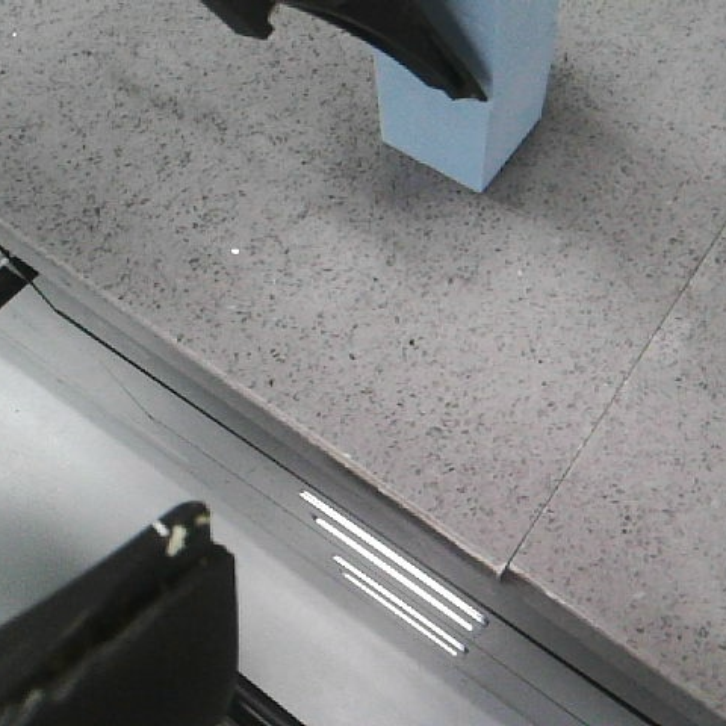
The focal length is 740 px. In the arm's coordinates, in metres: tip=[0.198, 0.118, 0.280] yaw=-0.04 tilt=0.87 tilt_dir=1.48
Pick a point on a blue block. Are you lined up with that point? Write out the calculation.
Blue block: pixel (504, 38)
Spot straight below the gripper: (457, 670)
Error right in the picture ~ 0.018 m
Error up in the picture ~ 0.210 m
Picture right, in the arm's axes = (cos(yaw), sin(yaw)) = (cos(-0.04), sin(-0.04)) = (0.999, -0.040)
Picture up, in the arm's axes = (-sin(yaw), cos(yaw)) = (0.040, 0.999)
Move = error right * picture right + error up * picture up = 0.018 * (0.999, -0.040) + 0.210 * (0.040, 0.999) = (0.026, 0.209) m
Goal = tip + move = (0.198, 0.118) + (0.026, 0.209) = (0.224, 0.327) m
Distance to move = sqrt(0.026**2 + 0.209**2) = 0.211 m
Lined up (within 0.02 m)? 0.211 >= 0.02, so no
